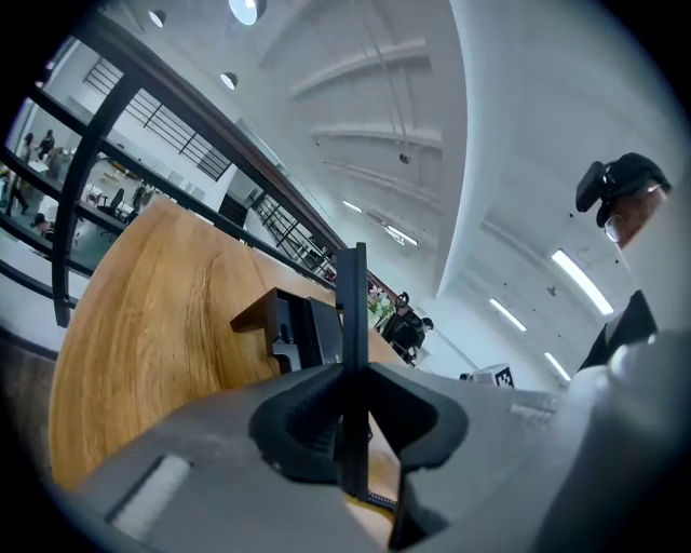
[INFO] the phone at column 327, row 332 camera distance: 19.5 centimeters
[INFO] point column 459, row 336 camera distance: 407.3 centimeters
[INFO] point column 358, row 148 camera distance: 345.5 centimeters
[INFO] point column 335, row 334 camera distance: 20.8 centimeters
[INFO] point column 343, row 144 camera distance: 365.6 centimeters
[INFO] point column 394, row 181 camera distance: 359.8 centimeters
